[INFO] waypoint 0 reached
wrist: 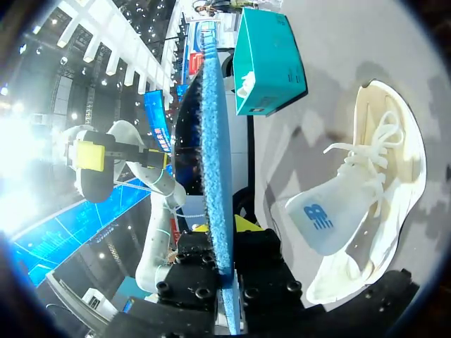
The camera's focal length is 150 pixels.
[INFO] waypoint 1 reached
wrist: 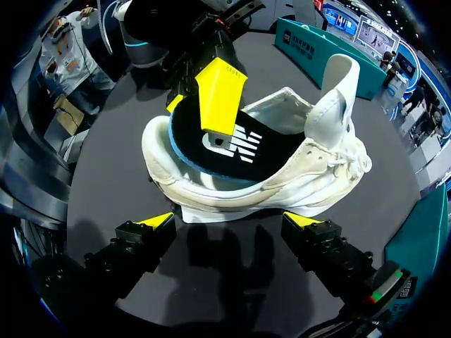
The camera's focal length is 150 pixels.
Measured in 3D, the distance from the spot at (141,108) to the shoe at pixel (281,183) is 314 mm.
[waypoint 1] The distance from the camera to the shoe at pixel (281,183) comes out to 97 mm.
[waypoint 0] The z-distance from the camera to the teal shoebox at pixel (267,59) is 291 mm.
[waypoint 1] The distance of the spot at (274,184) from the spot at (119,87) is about 511 mm.
